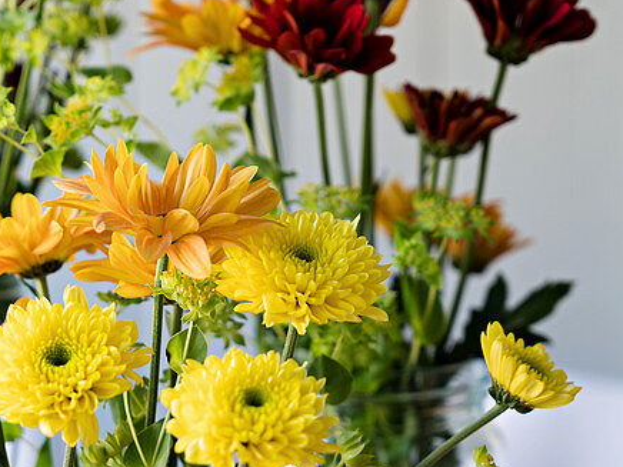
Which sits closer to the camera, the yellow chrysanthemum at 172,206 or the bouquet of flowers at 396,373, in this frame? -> The yellow chrysanthemum
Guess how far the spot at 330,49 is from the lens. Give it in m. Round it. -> 0.66 meters
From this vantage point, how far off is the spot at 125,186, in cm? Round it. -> 61 centimeters
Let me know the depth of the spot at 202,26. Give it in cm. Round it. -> 73 centimeters
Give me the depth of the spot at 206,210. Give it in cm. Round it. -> 61 centimeters
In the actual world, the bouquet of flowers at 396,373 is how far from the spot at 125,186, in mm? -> 189 millimeters
